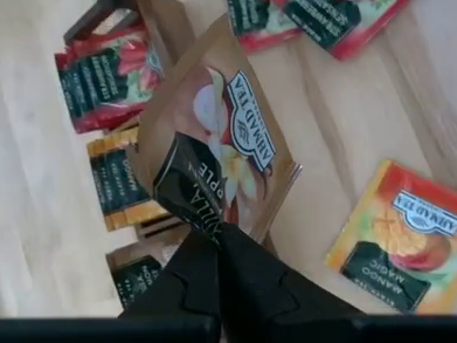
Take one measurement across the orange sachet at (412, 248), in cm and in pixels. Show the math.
Physical span ≈ 7.4 cm
Opposite edges: (381, 299), (449, 188)
Span in the image = √((449 - 381)² + (299 - 188)²) = 130 px
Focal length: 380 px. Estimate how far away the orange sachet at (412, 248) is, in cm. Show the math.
Distance = focal length · physical span / span in the image = 380 · 7.4 / 130 = 21.6 cm
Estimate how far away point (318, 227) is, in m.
0.246
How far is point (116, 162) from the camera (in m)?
0.275
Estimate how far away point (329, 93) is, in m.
0.235
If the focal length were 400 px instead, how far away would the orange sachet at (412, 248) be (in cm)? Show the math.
Distance = focal length · physical span / span in the image = 400 · 7.4 / 130 = 22.8 cm
